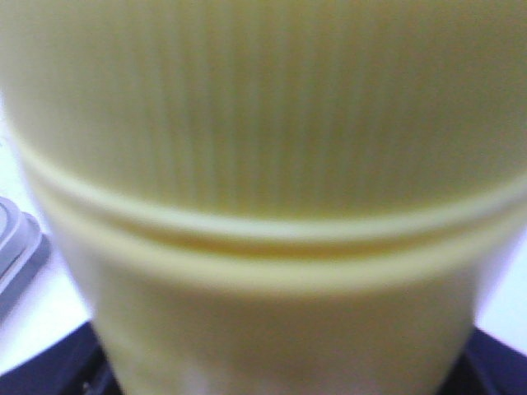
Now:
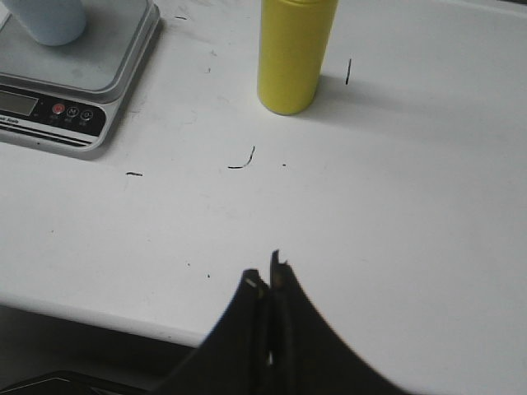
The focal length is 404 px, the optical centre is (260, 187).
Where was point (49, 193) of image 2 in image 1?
out of view
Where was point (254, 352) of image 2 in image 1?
on the gripper
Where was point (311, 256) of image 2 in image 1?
out of view
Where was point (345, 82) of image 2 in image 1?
out of view
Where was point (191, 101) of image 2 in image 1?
out of view
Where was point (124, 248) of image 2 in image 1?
out of view
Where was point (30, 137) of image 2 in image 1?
out of view
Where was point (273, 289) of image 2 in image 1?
on the gripper
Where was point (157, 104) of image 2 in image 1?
out of view
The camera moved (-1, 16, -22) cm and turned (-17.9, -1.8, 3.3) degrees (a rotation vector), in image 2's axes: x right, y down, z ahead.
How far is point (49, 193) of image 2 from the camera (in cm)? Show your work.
Match in image 1: out of view, so can't triangulate
Depth by eye ≈ 38.3 cm
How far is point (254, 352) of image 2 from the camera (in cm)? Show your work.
Match in image 1: it moves with the camera, so can't triangulate
Depth by eye ≈ 7.3 cm
